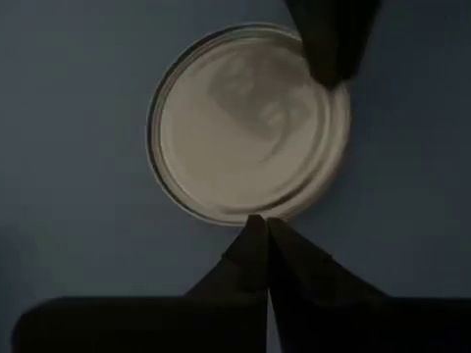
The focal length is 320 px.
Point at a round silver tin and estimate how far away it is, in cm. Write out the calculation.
Location: (247, 124)
Endpoints: (172, 198), (307, 71)
Size in the image = √((307 - 172)² + (198 - 71)²) = 185 px
Physical size ≈ 8.2 cm
Depth = focal length × physical size / size in the image = 320 × 8.2 / 185 = 14.2 cm
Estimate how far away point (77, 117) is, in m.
0.20
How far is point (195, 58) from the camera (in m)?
0.15
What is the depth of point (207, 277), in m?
0.07
